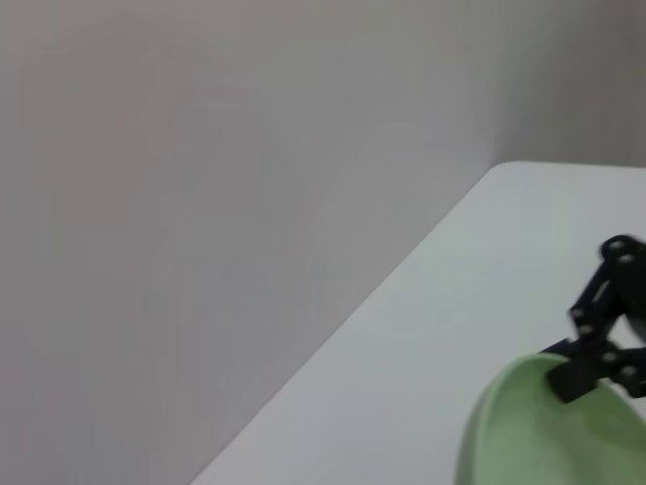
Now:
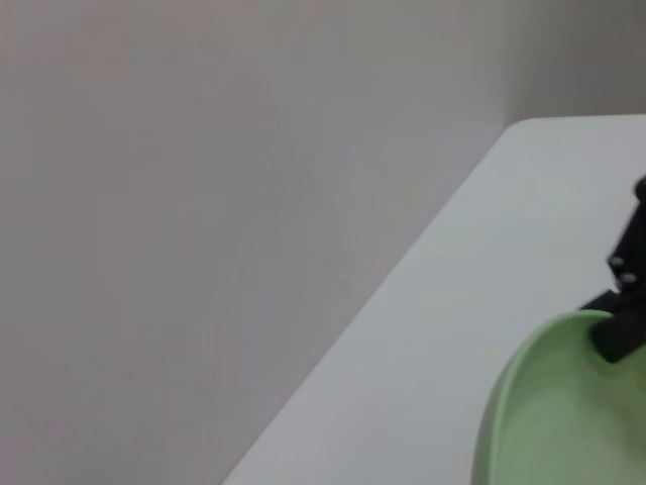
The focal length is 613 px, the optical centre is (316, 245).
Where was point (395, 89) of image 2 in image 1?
[384, 120]
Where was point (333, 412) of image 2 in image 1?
[298, 432]
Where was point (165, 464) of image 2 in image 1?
[126, 471]
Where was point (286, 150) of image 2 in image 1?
[273, 171]
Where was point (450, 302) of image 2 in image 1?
[421, 332]
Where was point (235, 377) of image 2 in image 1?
[204, 390]
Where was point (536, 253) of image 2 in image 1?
[507, 290]
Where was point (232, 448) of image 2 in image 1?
[195, 460]
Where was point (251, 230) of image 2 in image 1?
[233, 247]
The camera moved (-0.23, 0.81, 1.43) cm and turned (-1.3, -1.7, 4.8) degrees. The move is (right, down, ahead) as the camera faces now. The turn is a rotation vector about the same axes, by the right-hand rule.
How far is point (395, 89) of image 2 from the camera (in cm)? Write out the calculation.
Match in image 1: (384, 120)
Lens distortion: small
Without the rotation = (384, 120) rotated by (1.3, 1.7, -4.8) degrees = (391, 99)
Parallax in y = 99 - 89 = 10 px
Pixels from centre = 99 - 245 = -146 px
Depth = (focal length * move down - pixels from centre * move ahead) / parallax = (613 * 0.81 - (-146) * 1.43) / 10 = (496.53 - (-208.78)) / 10 = 705.31 / 10 = 70.5 cm
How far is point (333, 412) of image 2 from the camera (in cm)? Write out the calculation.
Match in image 1: (298, 432)
Lens distortion: small
Without the rotation = (298, 432) rotated by (1.3, 1.7, -4.8) degrees = (331, 417)
Parallax in y = 417 - 412 = 5 px, too small to triangulate
Depth by eye: about 60.3 cm
